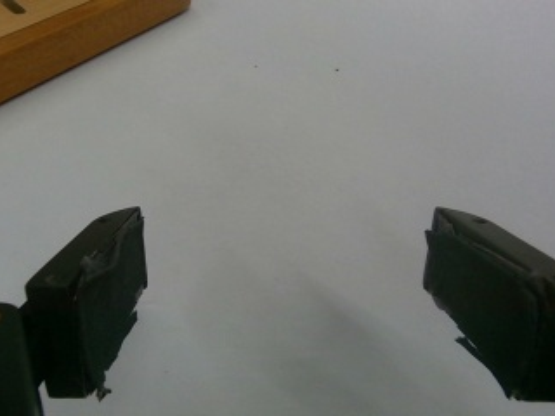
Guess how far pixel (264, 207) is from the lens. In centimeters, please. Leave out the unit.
15.0
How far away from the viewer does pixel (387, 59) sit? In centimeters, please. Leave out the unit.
21.4
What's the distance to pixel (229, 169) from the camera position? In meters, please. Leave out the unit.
0.157
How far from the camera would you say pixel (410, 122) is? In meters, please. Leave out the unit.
0.190
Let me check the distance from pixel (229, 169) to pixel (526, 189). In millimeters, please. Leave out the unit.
136
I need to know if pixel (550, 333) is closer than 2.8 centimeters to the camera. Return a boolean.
False
